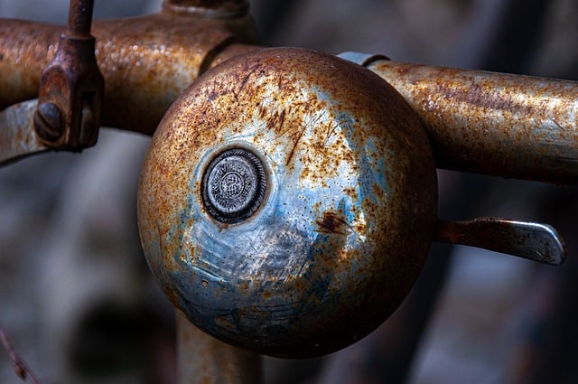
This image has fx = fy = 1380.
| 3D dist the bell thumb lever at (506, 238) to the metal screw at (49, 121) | 0.100 m |
